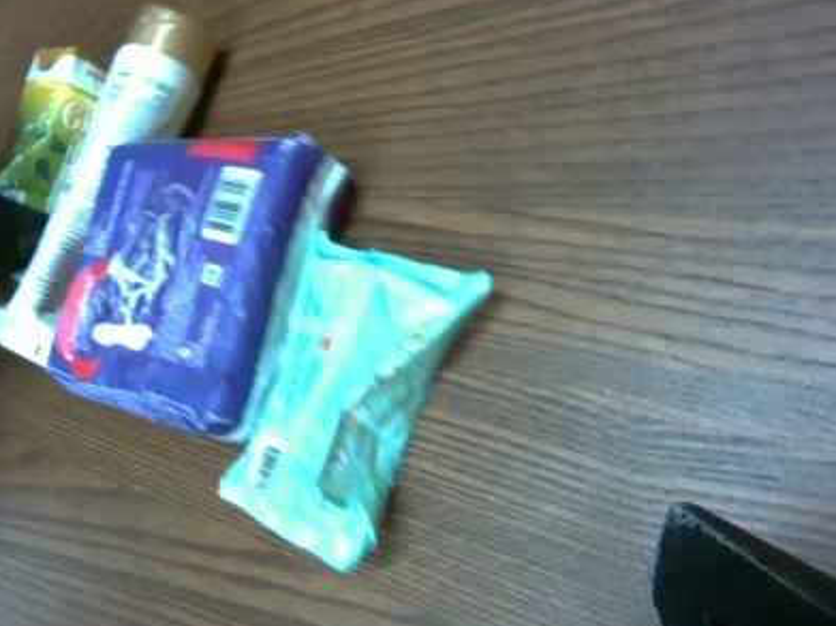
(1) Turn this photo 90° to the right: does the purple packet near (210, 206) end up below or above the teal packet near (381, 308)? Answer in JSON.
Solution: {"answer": "above"}
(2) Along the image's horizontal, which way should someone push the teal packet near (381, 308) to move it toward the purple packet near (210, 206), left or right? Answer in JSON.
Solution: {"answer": "left"}
